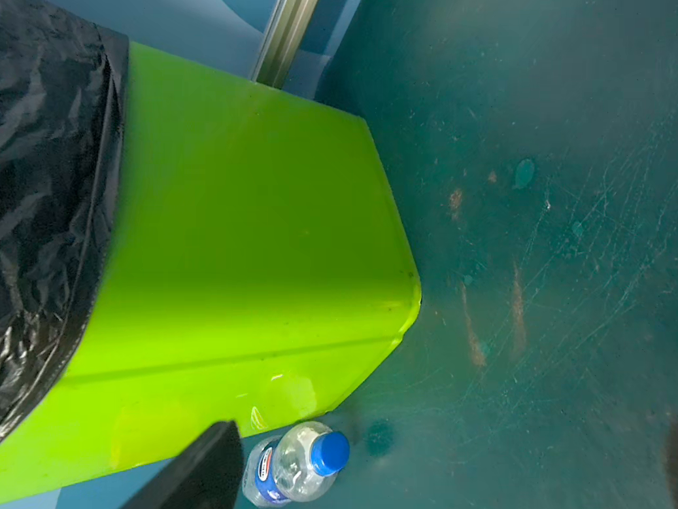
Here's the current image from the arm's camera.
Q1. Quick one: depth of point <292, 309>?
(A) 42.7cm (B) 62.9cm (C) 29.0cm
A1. C

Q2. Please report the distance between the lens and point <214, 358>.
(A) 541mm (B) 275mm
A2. B

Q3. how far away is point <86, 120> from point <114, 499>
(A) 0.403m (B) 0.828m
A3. B

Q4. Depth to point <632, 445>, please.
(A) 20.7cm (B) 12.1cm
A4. A

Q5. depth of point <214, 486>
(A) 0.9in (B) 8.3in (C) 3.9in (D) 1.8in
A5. C

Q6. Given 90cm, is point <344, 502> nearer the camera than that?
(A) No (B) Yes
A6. B

